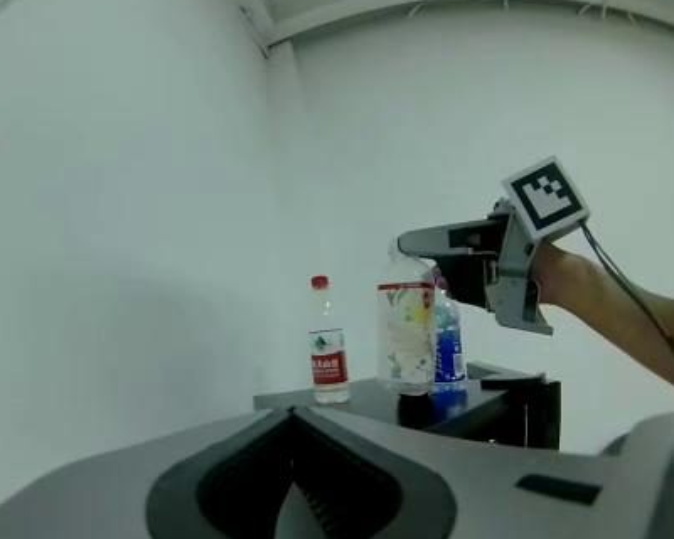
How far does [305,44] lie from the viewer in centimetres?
117.9

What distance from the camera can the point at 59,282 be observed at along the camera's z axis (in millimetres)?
186

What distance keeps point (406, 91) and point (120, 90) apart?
3.544 ft

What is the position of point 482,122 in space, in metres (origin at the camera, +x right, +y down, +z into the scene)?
(0.602, -0.580, 0.914)

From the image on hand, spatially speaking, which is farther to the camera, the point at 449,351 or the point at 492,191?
the point at 492,191

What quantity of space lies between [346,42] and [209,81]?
3.164 feet

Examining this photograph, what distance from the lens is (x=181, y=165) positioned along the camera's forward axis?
17.14 inches

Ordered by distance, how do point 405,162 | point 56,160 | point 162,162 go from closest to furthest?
point 56,160 → point 162,162 → point 405,162

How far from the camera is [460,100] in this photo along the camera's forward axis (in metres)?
0.948

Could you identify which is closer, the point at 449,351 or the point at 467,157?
the point at 449,351

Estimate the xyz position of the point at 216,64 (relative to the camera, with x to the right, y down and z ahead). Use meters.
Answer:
(-0.351, -0.668, 0.628)

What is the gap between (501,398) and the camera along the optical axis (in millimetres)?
337

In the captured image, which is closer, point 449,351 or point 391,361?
point 391,361

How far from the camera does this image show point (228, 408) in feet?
1.510

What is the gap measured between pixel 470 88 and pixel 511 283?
1.138m

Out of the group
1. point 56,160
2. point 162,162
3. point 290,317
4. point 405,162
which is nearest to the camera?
point 56,160

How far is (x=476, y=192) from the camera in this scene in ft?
2.846

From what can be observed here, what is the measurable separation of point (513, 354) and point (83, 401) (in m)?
1.037

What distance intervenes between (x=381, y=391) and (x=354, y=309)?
0.399m

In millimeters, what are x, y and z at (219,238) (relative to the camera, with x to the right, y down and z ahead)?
(-265, -74, 538)

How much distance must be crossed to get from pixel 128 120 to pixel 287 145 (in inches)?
28.98

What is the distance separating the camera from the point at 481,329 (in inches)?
30.77

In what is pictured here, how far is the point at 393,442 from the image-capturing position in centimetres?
7.9
